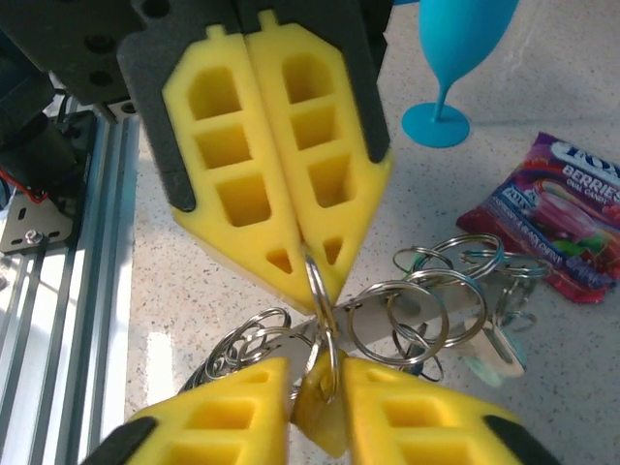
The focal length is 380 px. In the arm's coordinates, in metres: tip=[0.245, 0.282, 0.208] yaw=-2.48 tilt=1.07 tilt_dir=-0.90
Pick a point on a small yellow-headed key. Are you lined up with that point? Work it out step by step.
Small yellow-headed key: pixel (319, 418)
Spot straight below the gripper: (317, 381)
Gap right in the picture ≈ -0.001 m
Gap up in the picture ≈ -0.007 m
Picture right, in the arm's axes = (cos(yaw), sin(yaw)) = (cos(-2.48), sin(-2.48)) = (-0.789, -0.614)
Picture up, in the arm's axes = (-sin(yaw), cos(yaw)) = (0.614, -0.789)
Move = gap right · picture right + gap up · picture up = -0.001 · (-0.789, -0.614) + (-0.007) · (0.614, -0.789) = (-0.004, 0.006) m
Target = tip + move = (0.245, 0.282) + (-0.004, 0.006) = (0.241, 0.288) m
Distance to move = √((-0.004)² + 0.006²) = 0.007 m
Lined up (within 0.02 m)? 0.007 < 0.02, so yes
